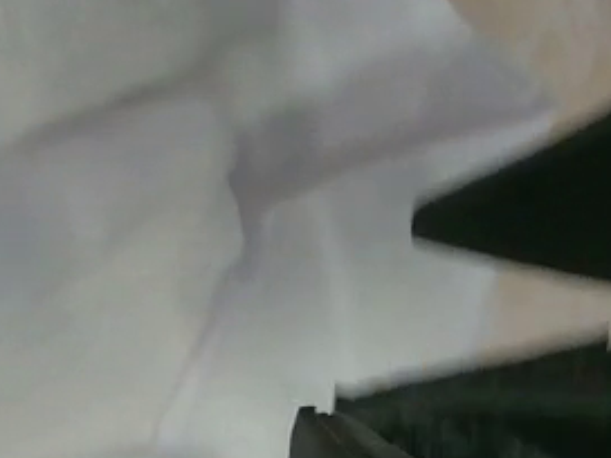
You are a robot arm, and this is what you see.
The camera depth at point (x=470, y=385) is 0.188 m.
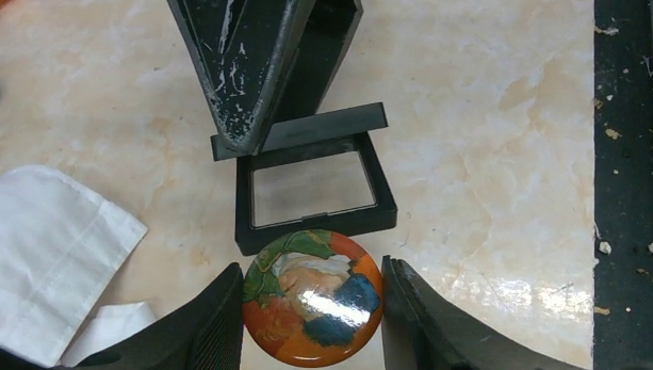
The camera depth at point (x=46, y=268) is 0.232 m.
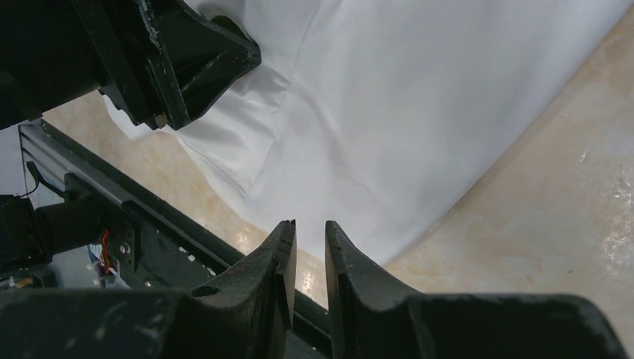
The camera depth at point (x=217, y=61) is 0.204 m.
